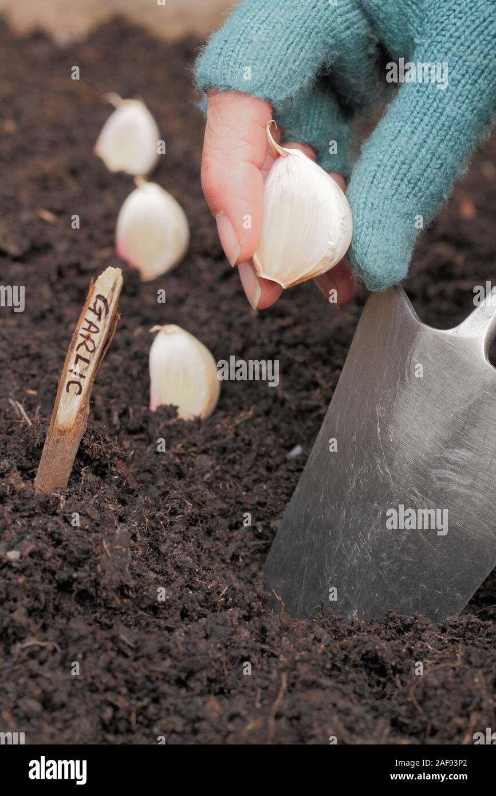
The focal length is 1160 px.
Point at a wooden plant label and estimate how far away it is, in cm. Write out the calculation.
Location: (79, 379)
Edge pixels: (47, 491), (112, 268)
Apparent span = sqrt((112 - 47)**2 + (491 - 268)**2) = 232 px
Actual span ~ 6.0 cm
Distance from the camera = focal length * actual span / apparent span = 1160 * 6.0 / 232 = 30.0 cm
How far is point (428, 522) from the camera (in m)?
0.32
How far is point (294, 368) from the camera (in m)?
0.41
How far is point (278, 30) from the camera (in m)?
0.34
